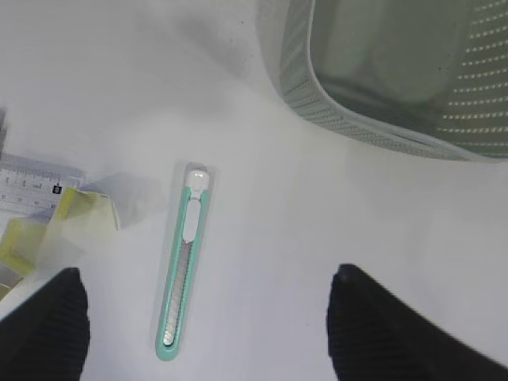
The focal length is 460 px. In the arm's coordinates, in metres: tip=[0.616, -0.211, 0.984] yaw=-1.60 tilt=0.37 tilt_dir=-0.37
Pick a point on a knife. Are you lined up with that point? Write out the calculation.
Knife: at (182, 261)
Going straight down, the gripper lands at: (164, 200)
Offset right in the image: about 0.011 m
Offset up in the image: about -0.041 m
Image right, in the arm's axes = (cos(yaw), sin(yaw)) = (cos(-1.60), sin(-1.60)) = (-0.029, -1.000)
Image up, in the arm's axes = (-sin(yaw), cos(yaw)) = (1.000, -0.029)
Move = offset right * image right + offset up * image up = 0.011 * (-0.029, -1.000) + (-0.041) * (1.000, -0.029) = (-0.041, -0.010) m
New position = tip + move = (0.616, -0.211) + (-0.041, -0.010) = (0.575, -0.221) m
Distance to move = sqrt((-0.041)^2 + (-0.010)^2) = 0.042 m
Lined up (within 0.02 m)? 0.042 >= 0.02, so no
